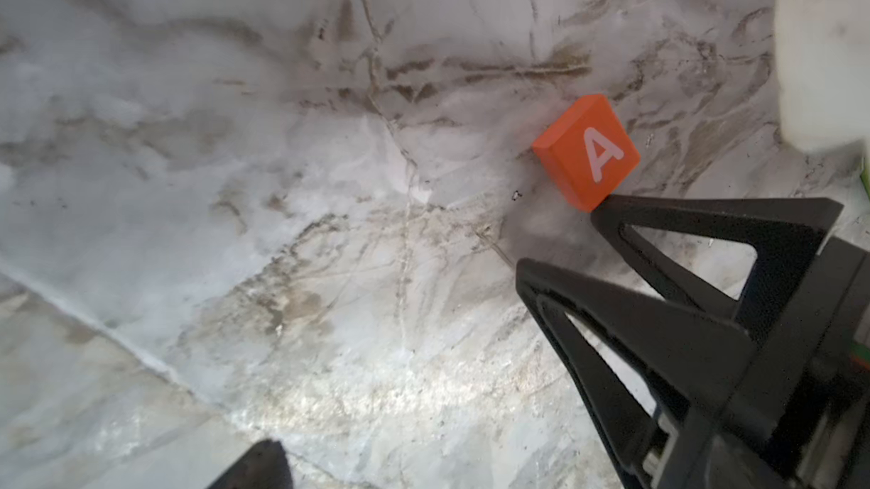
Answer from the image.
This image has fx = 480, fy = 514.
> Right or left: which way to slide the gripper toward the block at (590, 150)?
right
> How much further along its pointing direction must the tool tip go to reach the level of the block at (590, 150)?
about 0.098 meters
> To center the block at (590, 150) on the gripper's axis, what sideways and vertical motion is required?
right by 0.033 meters, up by 0.022 meters
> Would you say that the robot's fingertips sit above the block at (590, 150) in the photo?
no
